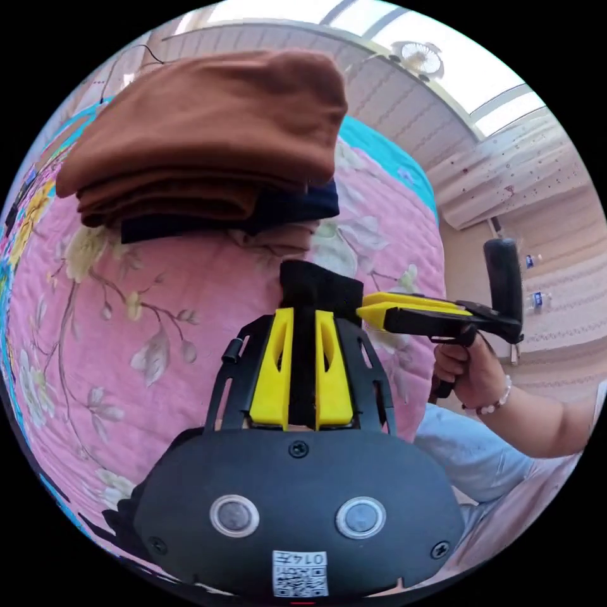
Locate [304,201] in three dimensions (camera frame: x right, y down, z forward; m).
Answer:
(-0.001, -0.106, 0.155)

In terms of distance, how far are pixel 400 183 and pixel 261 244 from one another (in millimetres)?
440

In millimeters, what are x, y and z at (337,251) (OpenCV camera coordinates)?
(45, -82, 240)

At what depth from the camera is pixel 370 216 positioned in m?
0.284

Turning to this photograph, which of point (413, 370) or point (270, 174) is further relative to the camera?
point (413, 370)

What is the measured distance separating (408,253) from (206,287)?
1.119 feet

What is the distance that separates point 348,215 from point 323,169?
16.0cm

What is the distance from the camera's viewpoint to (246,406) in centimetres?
6.3

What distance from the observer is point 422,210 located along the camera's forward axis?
14.60 inches

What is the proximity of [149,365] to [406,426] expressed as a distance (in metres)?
0.371

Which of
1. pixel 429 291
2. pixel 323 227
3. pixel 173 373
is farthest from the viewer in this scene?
pixel 429 291

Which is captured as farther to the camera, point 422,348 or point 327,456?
point 422,348

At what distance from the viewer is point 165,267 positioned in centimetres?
16.0

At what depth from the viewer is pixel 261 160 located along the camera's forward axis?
0.103m

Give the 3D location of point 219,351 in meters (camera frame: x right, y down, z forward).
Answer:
(-0.088, 0.042, 0.167)

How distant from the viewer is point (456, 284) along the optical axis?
1.100 metres

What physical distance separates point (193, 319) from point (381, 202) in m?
0.387

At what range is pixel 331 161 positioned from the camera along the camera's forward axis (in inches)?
4.68

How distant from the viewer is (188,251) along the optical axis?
0.564 ft

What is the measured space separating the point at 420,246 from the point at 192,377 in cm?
45.0

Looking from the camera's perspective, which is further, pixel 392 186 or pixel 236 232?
pixel 392 186

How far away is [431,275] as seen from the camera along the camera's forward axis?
0.319m

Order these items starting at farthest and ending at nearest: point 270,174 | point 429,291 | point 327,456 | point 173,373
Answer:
point 429,291 > point 173,373 > point 270,174 > point 327,456
